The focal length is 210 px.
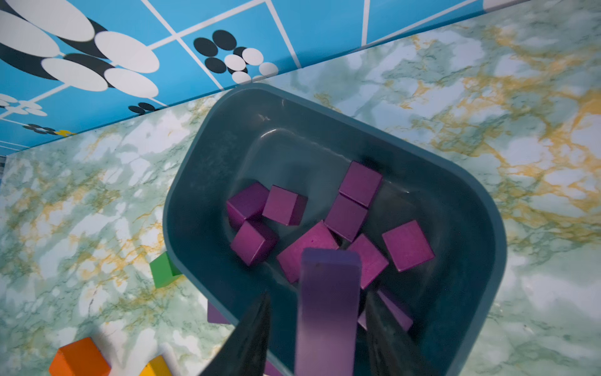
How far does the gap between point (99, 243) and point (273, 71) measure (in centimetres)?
33.9

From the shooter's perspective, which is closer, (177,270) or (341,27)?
(341,27)

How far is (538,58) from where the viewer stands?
186 mm

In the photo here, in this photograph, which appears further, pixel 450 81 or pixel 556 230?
pixel 450 81

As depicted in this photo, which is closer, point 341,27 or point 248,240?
point 248,240

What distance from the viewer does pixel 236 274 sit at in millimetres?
195

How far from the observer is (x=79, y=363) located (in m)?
0.250

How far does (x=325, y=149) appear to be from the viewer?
8.72 inches

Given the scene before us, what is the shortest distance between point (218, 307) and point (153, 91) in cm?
29.4

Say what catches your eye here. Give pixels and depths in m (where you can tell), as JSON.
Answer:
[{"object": "storage bin", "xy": [201, 182], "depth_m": 0.216}, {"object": "purple bar", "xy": [329, 309]}]

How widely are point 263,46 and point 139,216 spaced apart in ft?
0.882

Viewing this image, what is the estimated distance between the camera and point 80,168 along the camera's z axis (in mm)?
343

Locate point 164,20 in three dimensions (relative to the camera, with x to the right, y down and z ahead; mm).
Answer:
(-146, -150, 206)

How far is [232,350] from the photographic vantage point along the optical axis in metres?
0.067

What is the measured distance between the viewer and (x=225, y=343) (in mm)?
70

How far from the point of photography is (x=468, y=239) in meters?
0.146

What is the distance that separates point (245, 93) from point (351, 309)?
7.08 inches

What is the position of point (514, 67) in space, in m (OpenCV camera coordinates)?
(0.183, -0.098, 0.190)
